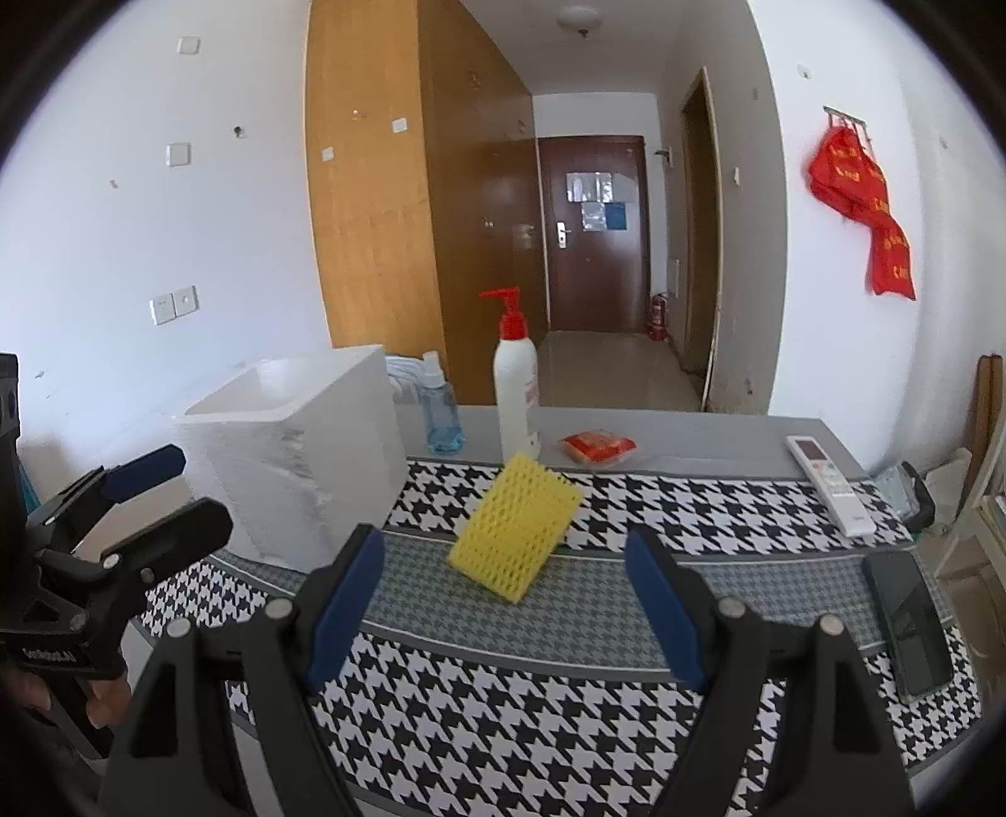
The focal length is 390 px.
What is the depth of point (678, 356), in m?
2.949
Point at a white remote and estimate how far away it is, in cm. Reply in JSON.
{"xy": [830, 484], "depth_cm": 30.9}
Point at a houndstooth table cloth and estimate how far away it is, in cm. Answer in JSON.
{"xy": [503, 723], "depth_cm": 18.9}
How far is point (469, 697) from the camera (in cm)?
20.8
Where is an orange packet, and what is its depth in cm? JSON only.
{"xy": [598, 447], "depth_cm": 42.9}
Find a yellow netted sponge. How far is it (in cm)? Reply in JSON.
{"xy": [514, 525], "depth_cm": 29.9}
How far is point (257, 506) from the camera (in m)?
0.270
